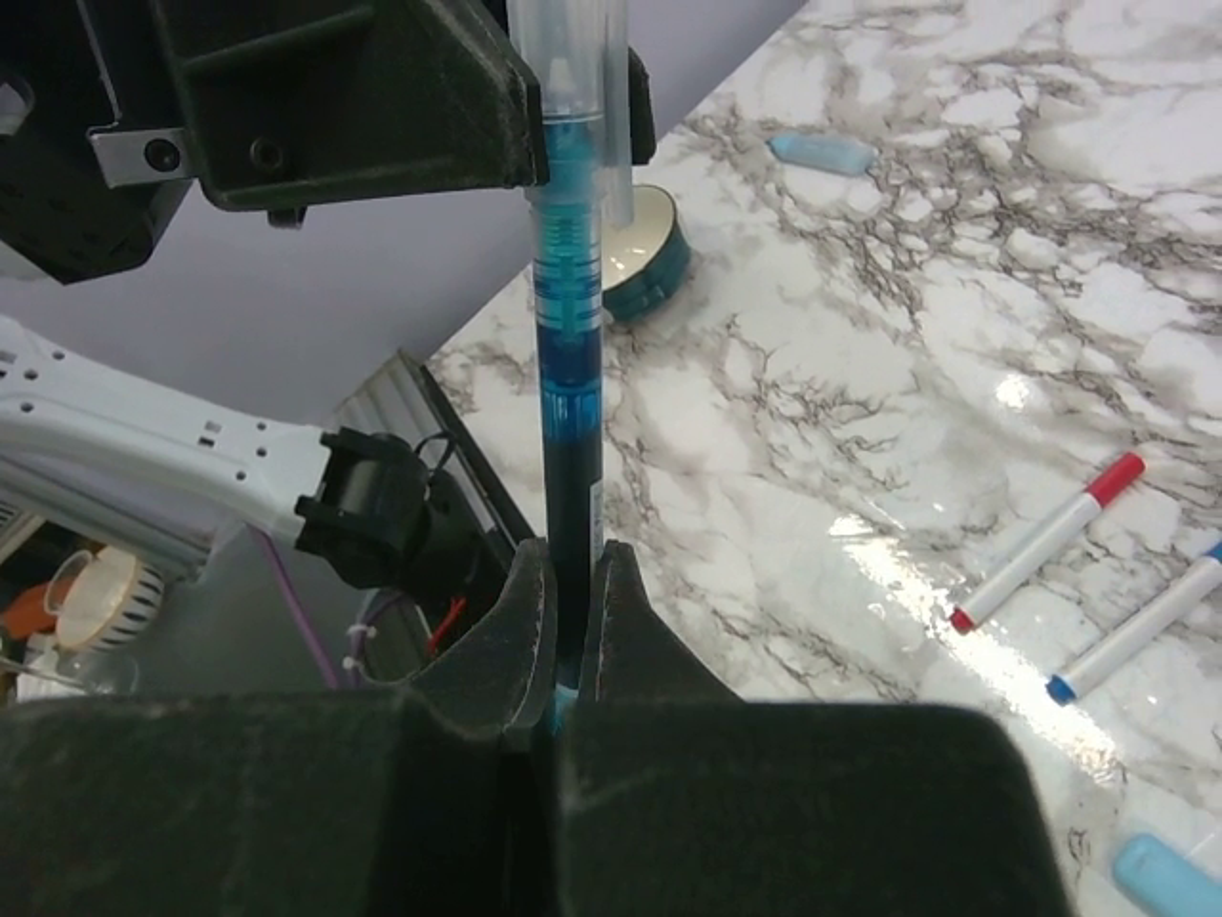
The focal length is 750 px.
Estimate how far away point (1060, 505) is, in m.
0.385
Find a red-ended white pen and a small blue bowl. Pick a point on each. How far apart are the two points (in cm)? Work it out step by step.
Red-ended white pen: at (1054, 533), depth ≈ 37.1 cm
Small blue bowl: at (646, 256), depth ≈ 56.9 cm
Gap in the image plane ≈ 27.4 cm
Depth gap = 56.9 - 37.1 = 19.8 cm
Distance = sqrt(gap in the image plane^2 + depth gap^2) = sqrt(27.4^2 + 19.8^2) = 33.8 cm
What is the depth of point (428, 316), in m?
0.767
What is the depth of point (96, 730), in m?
0.034
